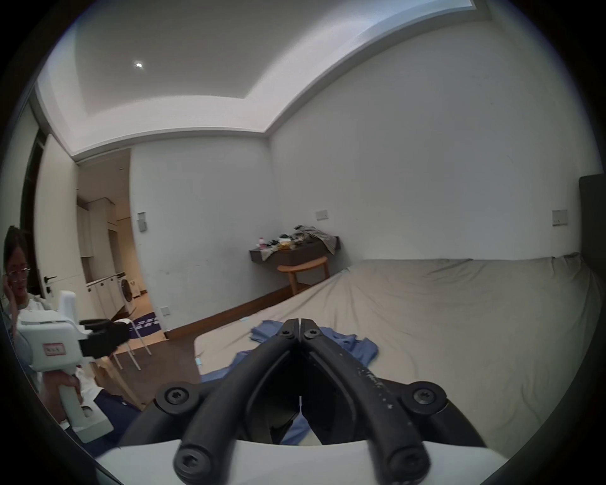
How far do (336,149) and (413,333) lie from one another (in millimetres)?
1637

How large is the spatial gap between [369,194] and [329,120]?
0.887 metres

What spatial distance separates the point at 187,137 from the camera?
169.4 centimetres

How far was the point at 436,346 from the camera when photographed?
0.394 m

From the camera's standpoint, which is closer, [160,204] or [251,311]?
[160,204]

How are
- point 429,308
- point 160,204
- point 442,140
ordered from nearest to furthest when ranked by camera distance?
point 429,308
point 442,140
point 160,204

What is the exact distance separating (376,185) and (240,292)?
1910 mm

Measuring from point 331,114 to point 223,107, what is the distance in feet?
4.632

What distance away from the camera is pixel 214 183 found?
1936mm

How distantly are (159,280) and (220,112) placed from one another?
2.188 m

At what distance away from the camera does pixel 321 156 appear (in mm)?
1744

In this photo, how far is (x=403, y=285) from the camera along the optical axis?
2.897 feet

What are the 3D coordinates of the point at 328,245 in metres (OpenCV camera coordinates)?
(0.238, 0.023, 1.691)

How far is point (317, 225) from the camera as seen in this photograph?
2038 mm

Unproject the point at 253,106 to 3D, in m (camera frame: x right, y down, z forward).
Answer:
(-0.663, -1.838, 1.900)

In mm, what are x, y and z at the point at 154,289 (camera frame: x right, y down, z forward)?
(-1600, 504, 1465)

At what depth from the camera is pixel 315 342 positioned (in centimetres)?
8.0

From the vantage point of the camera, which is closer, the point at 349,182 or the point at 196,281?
the point at 349,182

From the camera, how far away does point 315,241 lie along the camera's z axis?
1693mm

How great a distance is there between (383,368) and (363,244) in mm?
1288

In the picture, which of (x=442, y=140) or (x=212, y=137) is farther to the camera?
(x=212, y=137)

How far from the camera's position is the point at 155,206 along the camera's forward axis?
4.937ft

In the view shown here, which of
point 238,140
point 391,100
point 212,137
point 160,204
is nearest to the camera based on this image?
point 391,100
